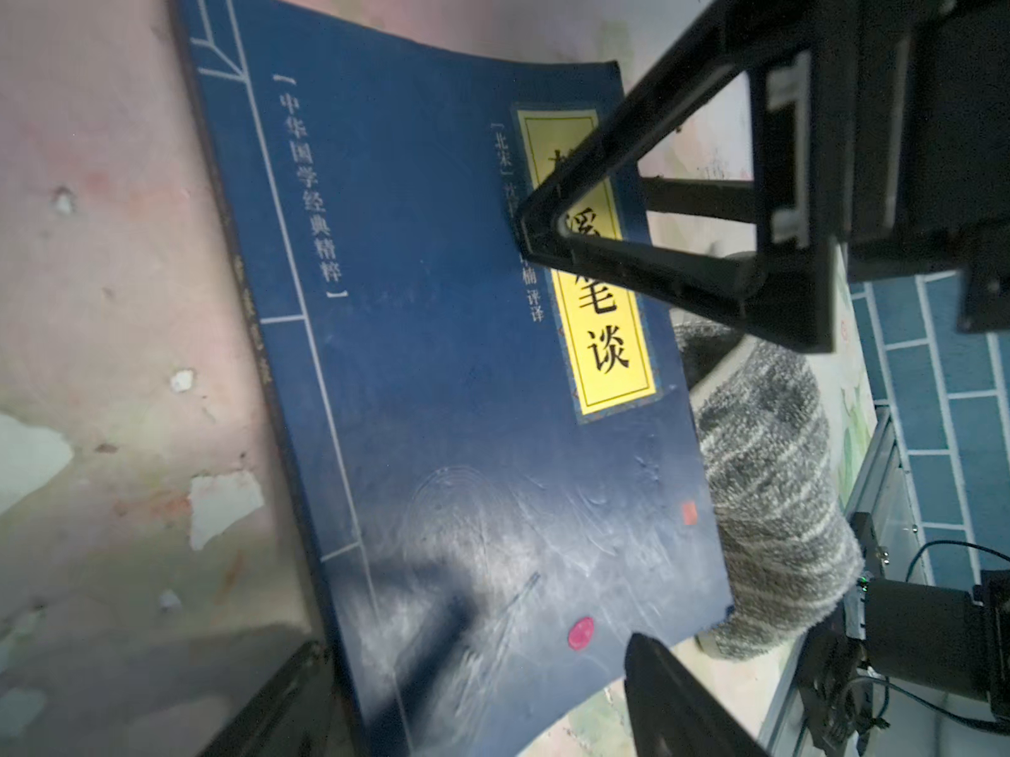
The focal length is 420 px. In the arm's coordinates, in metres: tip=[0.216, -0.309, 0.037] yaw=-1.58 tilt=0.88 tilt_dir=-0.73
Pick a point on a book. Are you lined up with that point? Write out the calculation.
Book: at (477, 426)
Spot straight below the gripper: (448, 629)
Error right in the image ~ 0.009 m
Error up in the image ~ 0.047 m
Image right, in the arm's axes = (cos(yaw), sin(yaw)) = (cos(-1.58), sin(-1.58)) = (-0.009, -1.000)
Image up, in the arm's axes = (-sin(yaw), cos(yaw)) = (1.000, -0.009)
Move = error right * image right + error up * image up = 0.009 * (-0.009, -1.000) + 0.047 * (1.000, -0.009) = (0.047, -0.009) m
Target = tip + move = (0.216, -0.309) + (0.047, -0.009) = (0.263, -0.318) m
Length of the move = sqrt(0.047**2 + (-0.009)**2) = 0.048 m
Lined up (within 0.02 m)? 0.048 >= 0.02, so no
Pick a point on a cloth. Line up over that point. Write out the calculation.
Cloth: at (765, 472)
Spot straight below the gripper: (448, 629)
Error right in the image ~ 0.128 m
Error up in the image ~ 0.035 m
Image right, in the arm's axes = (cos(yaw), sin(yaw)) = (cos(-1.58), sin(-1.58)) = (-0.009, -1.000)
Image up, in the arm's axes = (-sin(yaw), cos(yaw)) = (1.000, -0.009)
Move = error right * image right + error up * image up = 0.128 * (-0.009, -1.000) + 0.035 * (1.000, -0.009) = (0.034, -0.128) m
Target = tip + move = (0.216, -0.309) + (0.034, -0.128) = (0.250, -0.437) m
Length of the move = sqrt(0.034**2 + (-0.128)**2) = 0.132 m
Lined up to begin with (within 0.02 m)? 0.132 >= 0.02, so no
